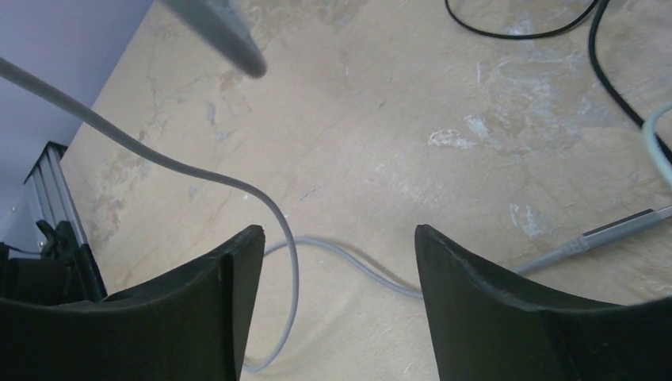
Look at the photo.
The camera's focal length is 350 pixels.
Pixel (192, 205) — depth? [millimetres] approx. 377 millimetres
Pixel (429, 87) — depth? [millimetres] approx. 262 millimetres
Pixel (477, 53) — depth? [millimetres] approx. 249 millimetres
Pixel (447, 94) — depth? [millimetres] approx. 254 millimetres
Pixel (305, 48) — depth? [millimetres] approx. 340 millimetres
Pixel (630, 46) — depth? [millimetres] approx. 202 millimetres
